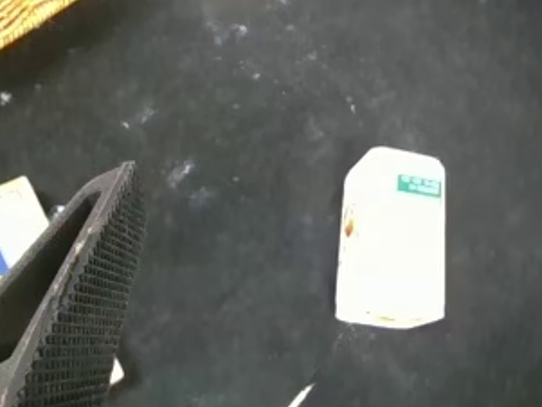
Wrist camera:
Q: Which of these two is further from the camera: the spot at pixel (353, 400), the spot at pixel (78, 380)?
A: The spot at pixel (353, 400)
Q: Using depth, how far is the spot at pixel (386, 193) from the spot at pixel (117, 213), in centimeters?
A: 18.4 cm
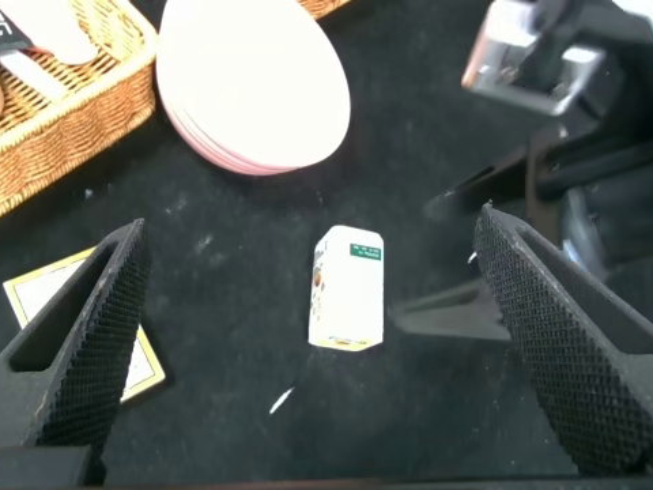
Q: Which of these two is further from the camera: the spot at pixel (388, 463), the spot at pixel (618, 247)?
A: The spot at pixel (388, 463)
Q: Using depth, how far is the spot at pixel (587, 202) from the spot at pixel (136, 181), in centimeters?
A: 27.9 cm
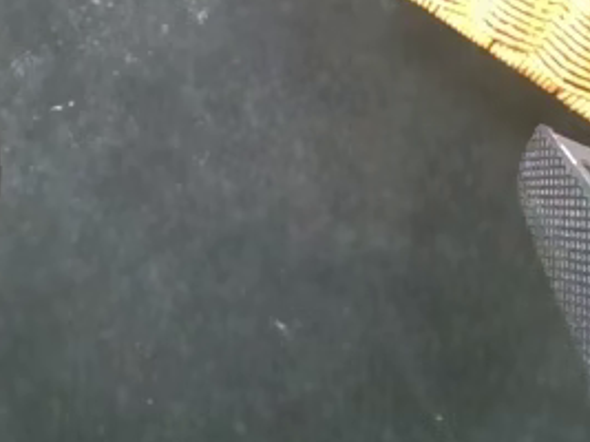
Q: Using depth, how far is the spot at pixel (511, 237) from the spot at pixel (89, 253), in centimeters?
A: 16.1 cm
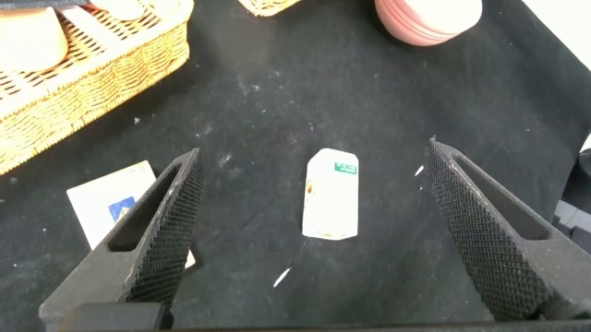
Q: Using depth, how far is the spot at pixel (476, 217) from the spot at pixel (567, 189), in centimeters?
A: 53.0 cm
